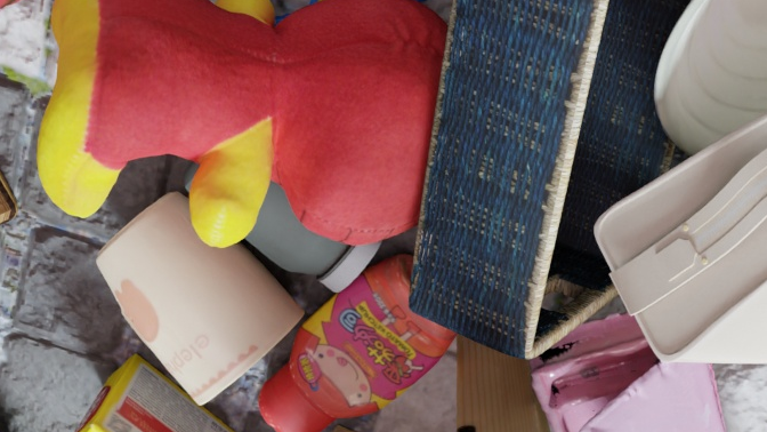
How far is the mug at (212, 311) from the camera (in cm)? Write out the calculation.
Edge pixels: (131, 220), (255, 364)
True size ≈ 11.2 cm
Size in the image = √((255 - 131)² + (364 - 220)²) = 190 px
Focal length ≈ 1050 px
Depth = focal length × true size / size in the image = 1050 × 11.2 / 190 = 61.9 cm
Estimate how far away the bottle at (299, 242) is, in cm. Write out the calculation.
Edge pixels: (259, 209), (364, 270)
True size ≈ 6.8 cm
Size in the image = √((364 - 259)² + (270 - 209)²) = 121 px
Depth = focal length × true size / size in the image = 1050 × 6.8 / 121 = 59.0 cm
